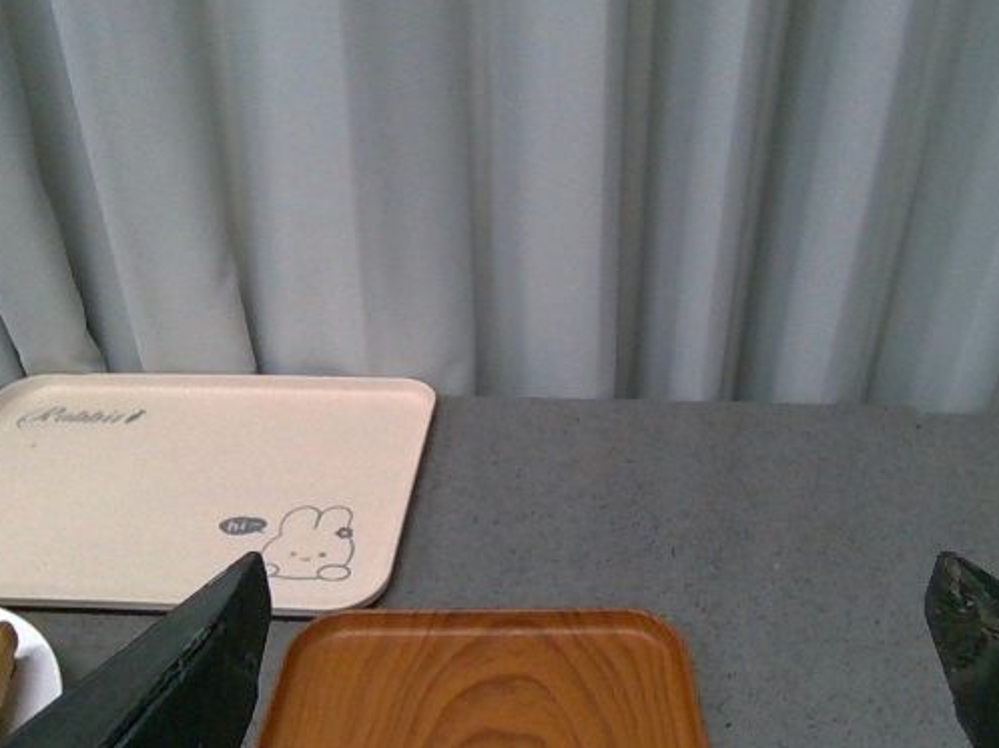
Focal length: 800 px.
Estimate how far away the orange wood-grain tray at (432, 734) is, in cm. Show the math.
Real span ≈ 21.9 cm
Opposite edges: (259, 736), (703, 736)
Span in the image = 703 - 259 = 444 px
Distance = focal length · real span / span in the image = 800 · 21.9 / 444 = 39.5 cm
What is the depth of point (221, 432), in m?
0.631
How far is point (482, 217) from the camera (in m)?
0.622
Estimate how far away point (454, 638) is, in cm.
45.1
